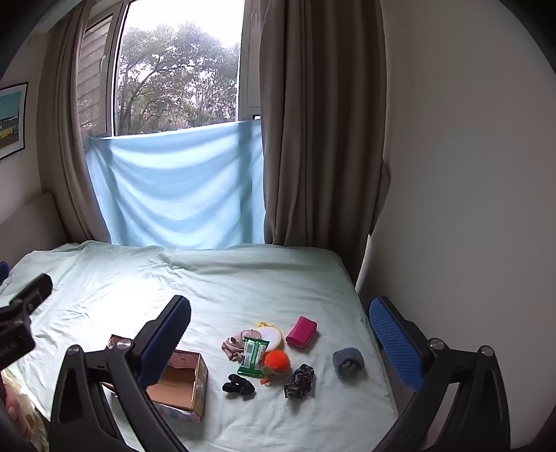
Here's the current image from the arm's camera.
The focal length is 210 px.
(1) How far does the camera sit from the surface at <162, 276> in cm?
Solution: 84.9 cm
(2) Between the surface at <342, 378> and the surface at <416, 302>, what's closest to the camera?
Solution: The surface at <342, 378>
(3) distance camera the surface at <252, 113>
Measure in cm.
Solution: 95.2 cm
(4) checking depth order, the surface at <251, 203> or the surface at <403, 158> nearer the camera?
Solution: The surface at <403, 158>
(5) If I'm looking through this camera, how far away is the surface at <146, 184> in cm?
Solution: 108.0 cm
